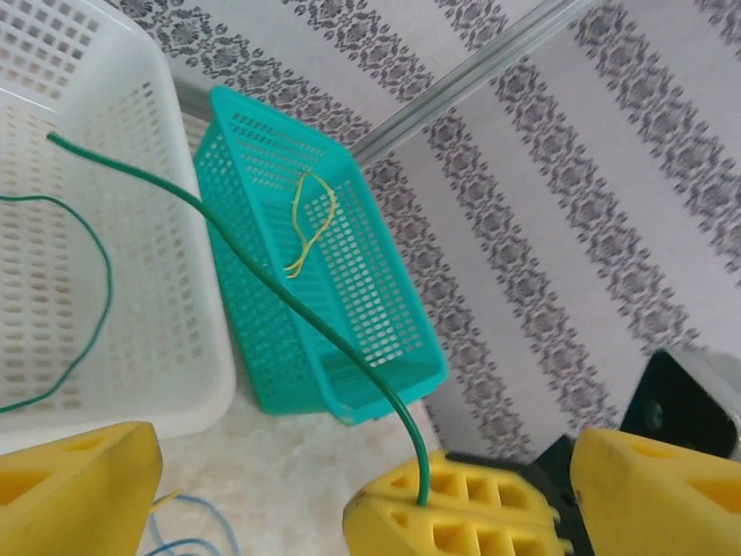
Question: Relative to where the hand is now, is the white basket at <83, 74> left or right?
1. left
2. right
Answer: 1

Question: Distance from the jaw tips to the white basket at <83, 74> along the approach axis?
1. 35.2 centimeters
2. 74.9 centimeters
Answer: 1

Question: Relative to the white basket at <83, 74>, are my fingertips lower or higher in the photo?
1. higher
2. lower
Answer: 2

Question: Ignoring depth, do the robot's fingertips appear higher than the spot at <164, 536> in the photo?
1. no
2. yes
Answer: 2

